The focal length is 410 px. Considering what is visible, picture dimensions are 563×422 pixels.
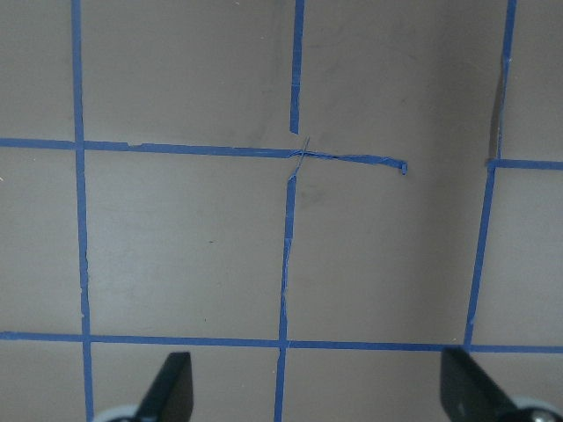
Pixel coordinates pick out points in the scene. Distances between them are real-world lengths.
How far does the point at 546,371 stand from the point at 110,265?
57.7cm

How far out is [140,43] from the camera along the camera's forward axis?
17.67 inches

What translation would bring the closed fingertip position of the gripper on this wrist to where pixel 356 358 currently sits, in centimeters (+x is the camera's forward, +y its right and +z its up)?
(36.4, 8.3, -13.0)

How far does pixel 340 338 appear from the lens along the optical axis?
519mm

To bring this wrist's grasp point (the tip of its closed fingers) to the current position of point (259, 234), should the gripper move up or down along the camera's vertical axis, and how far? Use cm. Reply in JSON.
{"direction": "up", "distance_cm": 3.1}

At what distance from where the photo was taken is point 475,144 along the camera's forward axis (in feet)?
1.570

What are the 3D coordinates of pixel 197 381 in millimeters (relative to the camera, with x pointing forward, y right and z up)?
(524, -109, -217)

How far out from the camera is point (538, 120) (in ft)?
1.560

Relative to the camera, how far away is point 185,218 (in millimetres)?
485

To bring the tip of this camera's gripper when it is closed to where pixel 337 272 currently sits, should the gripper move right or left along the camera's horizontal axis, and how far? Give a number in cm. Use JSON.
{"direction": "right", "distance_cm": 5.5}

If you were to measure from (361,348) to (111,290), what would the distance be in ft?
1.051

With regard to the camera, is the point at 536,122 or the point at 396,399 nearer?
the point at 536,122

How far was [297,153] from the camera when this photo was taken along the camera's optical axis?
1.559 feet

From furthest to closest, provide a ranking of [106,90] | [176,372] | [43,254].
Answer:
[43,254] → [106,90] → [176,372]

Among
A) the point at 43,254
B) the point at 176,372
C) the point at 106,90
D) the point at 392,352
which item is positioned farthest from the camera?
the point at 392,352

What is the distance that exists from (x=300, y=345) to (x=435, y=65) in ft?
1.219

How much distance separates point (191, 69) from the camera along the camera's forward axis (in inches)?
17.92

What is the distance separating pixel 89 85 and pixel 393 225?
38.6 centimetres

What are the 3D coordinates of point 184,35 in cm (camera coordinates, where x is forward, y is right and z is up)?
(44.8, -10.8, 19.5)

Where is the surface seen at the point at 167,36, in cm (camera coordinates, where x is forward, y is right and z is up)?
(44.8, -12.6, 19.4)

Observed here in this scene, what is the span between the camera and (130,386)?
0.523 metres

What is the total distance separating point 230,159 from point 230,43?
128 mm

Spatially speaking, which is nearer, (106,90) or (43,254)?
(106,90)

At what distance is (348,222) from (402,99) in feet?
0.508

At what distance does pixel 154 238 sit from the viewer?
1.603 ft

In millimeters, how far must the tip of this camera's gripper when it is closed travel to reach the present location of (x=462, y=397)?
55

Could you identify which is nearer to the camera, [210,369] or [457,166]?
[457,166]
